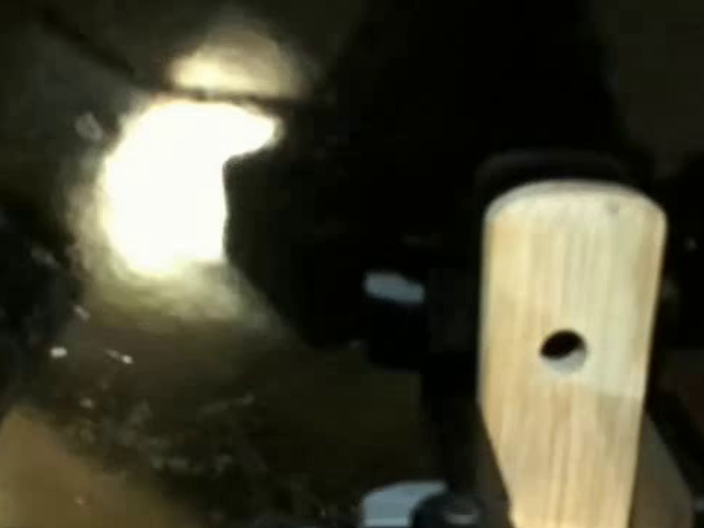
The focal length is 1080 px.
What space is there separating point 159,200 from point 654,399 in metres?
0.082

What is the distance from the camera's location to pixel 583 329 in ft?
0.518

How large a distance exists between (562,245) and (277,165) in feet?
0.144

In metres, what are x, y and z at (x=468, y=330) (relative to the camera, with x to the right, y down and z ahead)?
(0.019, 0.011, 0.171)

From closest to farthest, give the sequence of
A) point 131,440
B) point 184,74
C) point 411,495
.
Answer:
1. point 411,495
2. point 184,74
3. point 131,440

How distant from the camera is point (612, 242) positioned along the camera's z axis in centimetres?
15.4

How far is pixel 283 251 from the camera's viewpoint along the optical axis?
0.554 feet

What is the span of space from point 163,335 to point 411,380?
4.1 cm

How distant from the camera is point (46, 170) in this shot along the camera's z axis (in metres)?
0.165

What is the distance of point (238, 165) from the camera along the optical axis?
16.4 cm

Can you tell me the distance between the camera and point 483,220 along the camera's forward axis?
0.538ft

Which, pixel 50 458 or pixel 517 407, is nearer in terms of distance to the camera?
pixel 517 407

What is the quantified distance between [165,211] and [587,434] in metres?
0.073

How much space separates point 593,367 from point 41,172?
88mm

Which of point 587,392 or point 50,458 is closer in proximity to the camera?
point 587,392

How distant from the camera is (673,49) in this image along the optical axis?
0.512ft

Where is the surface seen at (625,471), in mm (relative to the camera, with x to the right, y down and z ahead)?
(43, 32, 165)

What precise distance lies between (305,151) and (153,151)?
0.075 ft

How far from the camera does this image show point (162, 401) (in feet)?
0.588

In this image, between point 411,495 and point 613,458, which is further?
point 613,458

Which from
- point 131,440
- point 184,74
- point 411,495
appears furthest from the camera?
point 131,440

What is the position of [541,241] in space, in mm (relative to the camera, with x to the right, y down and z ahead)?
(27, -3, 154)

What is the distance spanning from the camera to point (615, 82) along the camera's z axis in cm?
15.8
